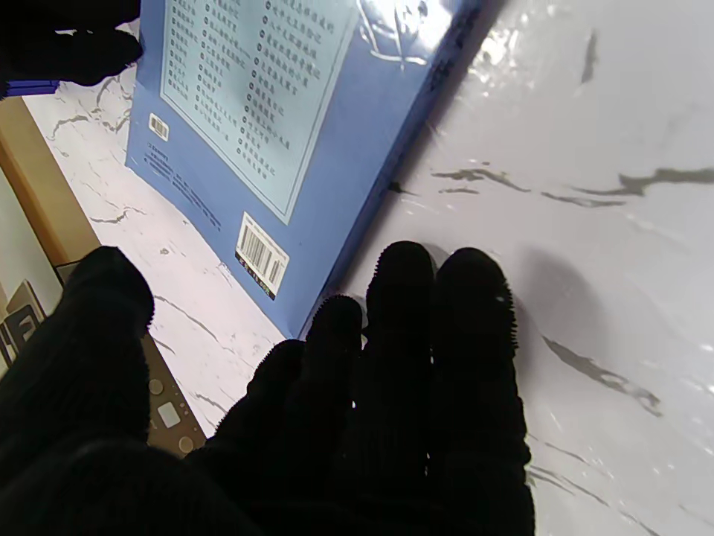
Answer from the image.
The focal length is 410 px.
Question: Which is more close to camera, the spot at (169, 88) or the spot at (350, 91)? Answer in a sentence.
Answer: Of the spot at (169, 88) and the spot at (350, 91), the shallower in depth is the spot at (350, 91).

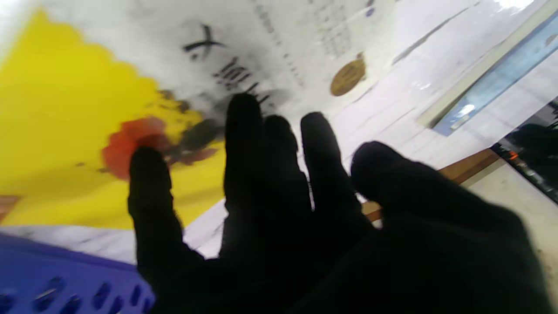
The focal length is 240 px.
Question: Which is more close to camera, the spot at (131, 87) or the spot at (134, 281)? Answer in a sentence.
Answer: Of the spot at (131, 87) and the spot at (134, 281), the shallower in depth is the spot at (131, 87).

